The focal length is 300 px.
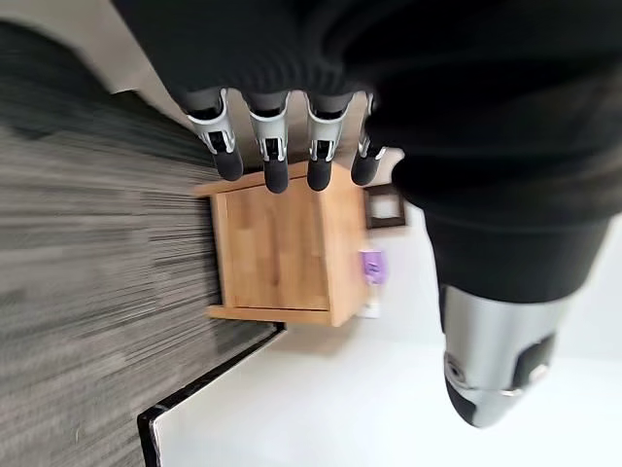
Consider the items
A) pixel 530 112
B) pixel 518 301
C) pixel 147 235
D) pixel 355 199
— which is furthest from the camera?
pixel 355 199

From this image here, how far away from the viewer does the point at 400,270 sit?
921mm

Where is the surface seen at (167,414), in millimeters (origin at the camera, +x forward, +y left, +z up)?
(681, 336, -368)

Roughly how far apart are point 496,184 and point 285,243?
651 millimetres

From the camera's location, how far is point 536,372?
10.7 centimetres

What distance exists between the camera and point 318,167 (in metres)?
0.168

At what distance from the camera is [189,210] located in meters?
0.801

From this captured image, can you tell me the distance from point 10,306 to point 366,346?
31.34 inches

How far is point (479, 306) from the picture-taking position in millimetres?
95

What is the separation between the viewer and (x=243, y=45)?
0.067 meters

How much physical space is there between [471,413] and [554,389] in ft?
2.266

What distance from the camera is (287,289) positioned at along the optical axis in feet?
2.387

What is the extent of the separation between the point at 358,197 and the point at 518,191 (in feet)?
2.734

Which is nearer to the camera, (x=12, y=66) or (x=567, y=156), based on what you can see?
(x=567, y=156)

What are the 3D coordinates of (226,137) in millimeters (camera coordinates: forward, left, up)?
(139, 42, 52)

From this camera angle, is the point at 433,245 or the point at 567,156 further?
the point at 433,245

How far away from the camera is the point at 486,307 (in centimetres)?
9.3

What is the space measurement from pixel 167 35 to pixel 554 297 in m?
0.118

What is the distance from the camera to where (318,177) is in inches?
6.97

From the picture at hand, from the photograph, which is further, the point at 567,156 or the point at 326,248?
the point at 326,248

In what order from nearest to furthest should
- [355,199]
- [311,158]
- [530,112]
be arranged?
[530,112] < [311,158] < [355,199]

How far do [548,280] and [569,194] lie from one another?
1.01 inches

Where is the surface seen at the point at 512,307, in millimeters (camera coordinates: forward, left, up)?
(89, -57, -17)
